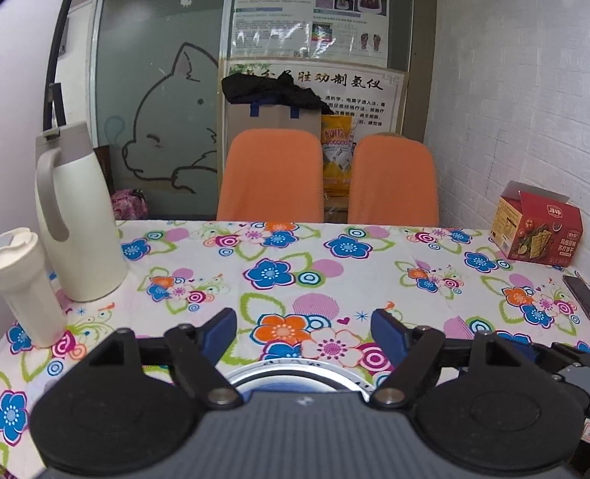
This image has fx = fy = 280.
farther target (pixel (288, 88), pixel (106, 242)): Pixel (288, 88)
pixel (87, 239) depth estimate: 313 mm
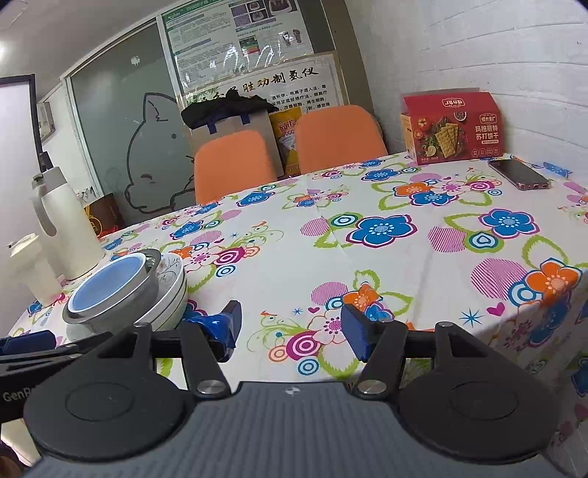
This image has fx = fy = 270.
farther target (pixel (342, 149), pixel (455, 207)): Pixel (342, 149)
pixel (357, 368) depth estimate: 174 mm
